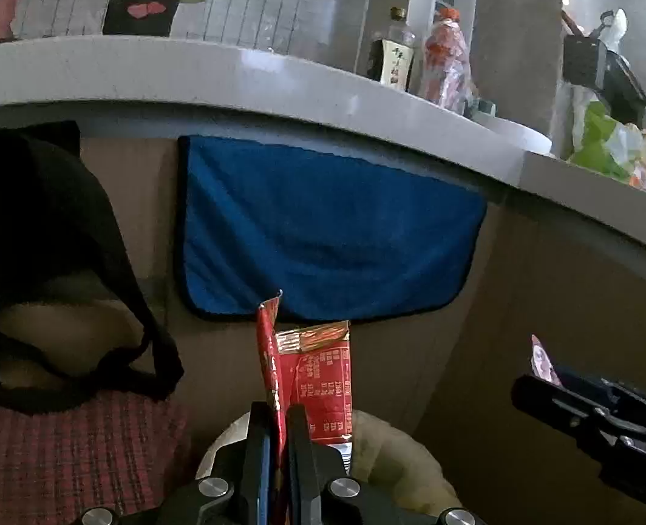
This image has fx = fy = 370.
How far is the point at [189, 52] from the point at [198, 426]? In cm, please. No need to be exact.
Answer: 38
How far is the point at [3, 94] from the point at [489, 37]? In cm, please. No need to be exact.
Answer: 93
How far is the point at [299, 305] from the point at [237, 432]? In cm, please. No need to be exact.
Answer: 14
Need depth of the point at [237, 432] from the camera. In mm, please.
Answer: 289
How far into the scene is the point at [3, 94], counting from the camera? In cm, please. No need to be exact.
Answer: 18
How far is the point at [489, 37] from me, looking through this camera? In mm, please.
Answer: 715
